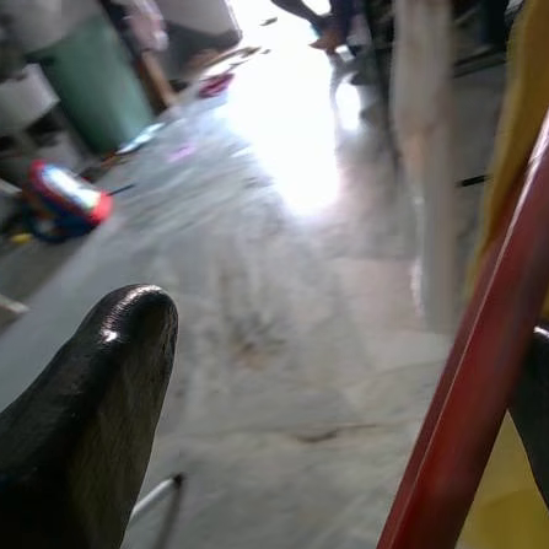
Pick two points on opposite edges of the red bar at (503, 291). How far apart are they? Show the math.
Real size ~ 1.1 cm
Edges: (478, 282), (541, 306)
Size in pixels = sqrt((541 - 478)**2 + (306 - 282)**2) = 67 px
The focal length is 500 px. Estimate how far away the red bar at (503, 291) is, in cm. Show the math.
Distance from the camera = focal length * real size / size in pixels = 500 * 1.1 / 67 = 8.2 cm
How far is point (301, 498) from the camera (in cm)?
87.1
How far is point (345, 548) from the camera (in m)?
0.805
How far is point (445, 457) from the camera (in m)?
0.077
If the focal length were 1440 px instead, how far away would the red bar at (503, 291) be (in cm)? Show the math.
Distance from the camera = focal length * real size / size in pixels = 1440 * 1.1 / 67 = 23.6 cm
